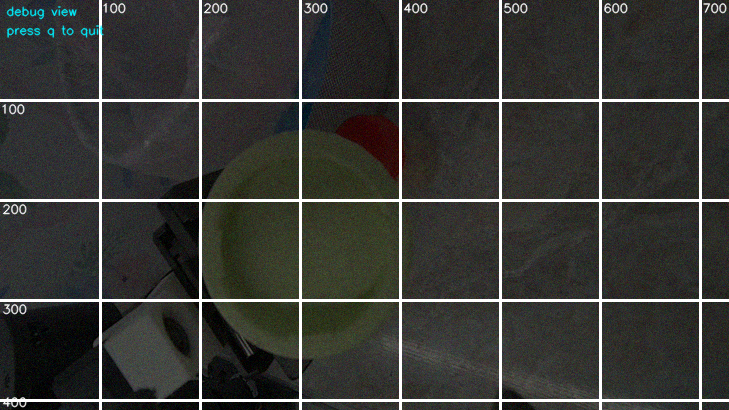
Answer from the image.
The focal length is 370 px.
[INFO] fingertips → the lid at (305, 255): 0.054 m
